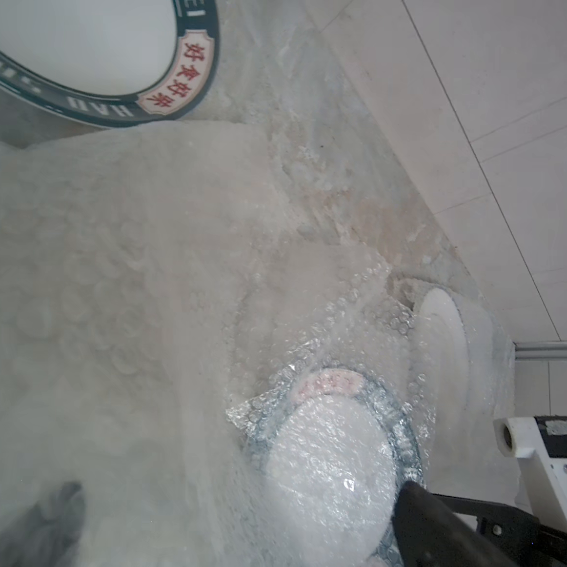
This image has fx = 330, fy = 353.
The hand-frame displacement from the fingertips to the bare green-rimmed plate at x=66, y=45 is 100 millimetres to the left, 124 millimetres up and 163 millimetres forward.
